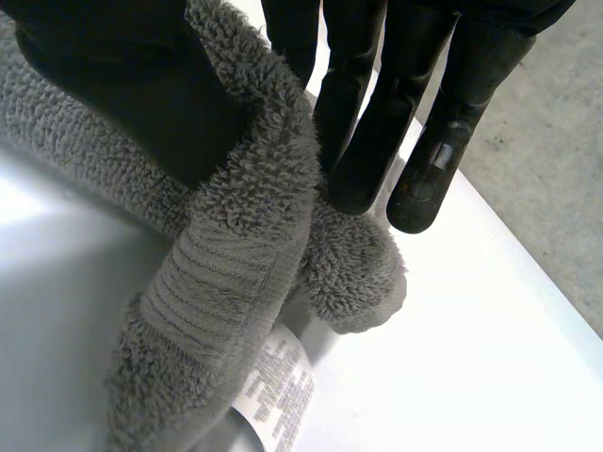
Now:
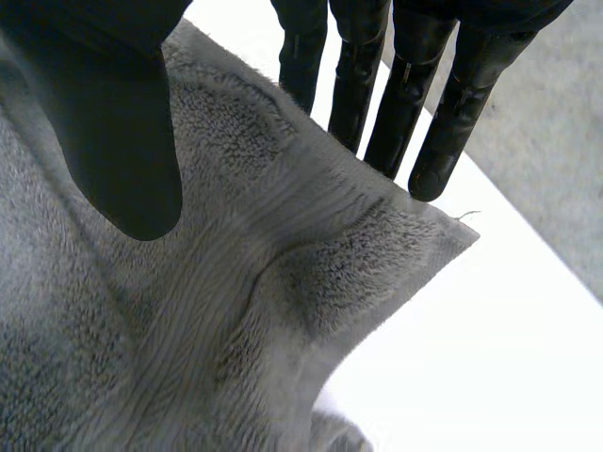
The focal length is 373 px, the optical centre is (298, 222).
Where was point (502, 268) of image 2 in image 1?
[525, 302]
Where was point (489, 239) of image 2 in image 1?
[508, 271]
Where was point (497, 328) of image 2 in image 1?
[536, 365]
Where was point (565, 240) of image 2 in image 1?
[569, 276]
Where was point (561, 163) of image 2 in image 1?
[566, 199]
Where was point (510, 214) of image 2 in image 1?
[517, 247]
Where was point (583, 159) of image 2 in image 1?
[589, 197]
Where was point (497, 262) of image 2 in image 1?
[519, 295]
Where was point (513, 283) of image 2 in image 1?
[537, 318]
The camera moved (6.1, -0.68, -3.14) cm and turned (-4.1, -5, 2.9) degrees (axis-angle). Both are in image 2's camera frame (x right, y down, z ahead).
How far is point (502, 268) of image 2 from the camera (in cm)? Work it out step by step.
Same point in image 1: (525, 302)
Lens distortion: small
Without the rotation = (525, 302) rotated by (4.1, 5, -2.9) degrees = (572, 265)
Shift in x = 572 - 502 = 70 px
Pixels from centre = 572 - 298 = 274 px
Depth = (focal length × move right - pixels from centre × move ahead) / shift = (373 × 6.1 - 274 × (-3.14)) / 70 = (2275.3 - (-860.36)) / 70 = 3135.66 / 70 = 44.8 cm
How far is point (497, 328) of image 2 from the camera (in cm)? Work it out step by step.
Same point in image 1: (536, 365)
Lens distortion: small
Without the rotation = (536, 365) rotated by (4.1, 5, -2.9) degrees = (585, 330)
Shift in x = 585 - 497 = 88 px
Pixels from centre = 585 - 298 = 287 px
Depth = (focal length × move right - pixels from centre × move ahead) / shift = (373 × 6.1 - 287 × (-3.14)) / 88 = (2275.3 - (-901.18)) / 88 = 3176.48 / 88 = 36.1 cm
